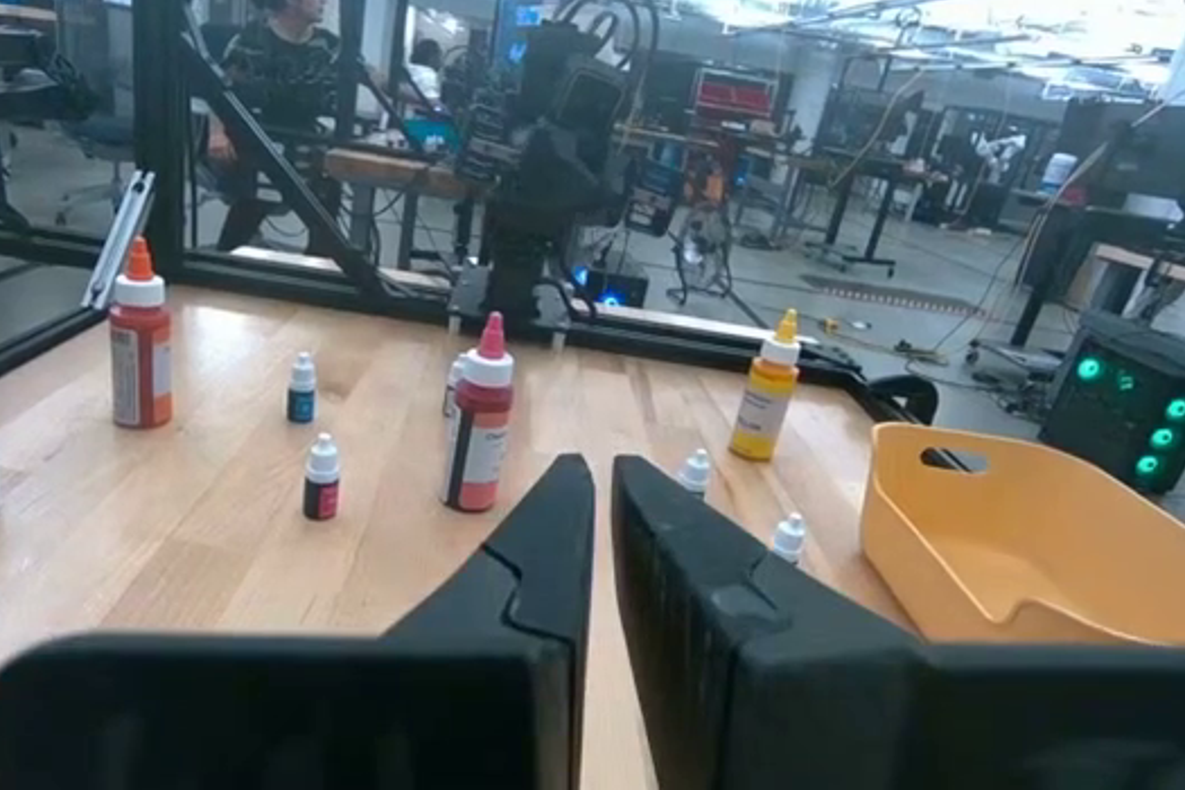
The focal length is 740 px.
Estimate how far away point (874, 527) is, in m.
0.451
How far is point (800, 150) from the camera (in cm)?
453.0
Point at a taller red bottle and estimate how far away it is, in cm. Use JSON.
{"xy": [484, 391], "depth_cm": 41.9}
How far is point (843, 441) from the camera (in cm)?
64.5
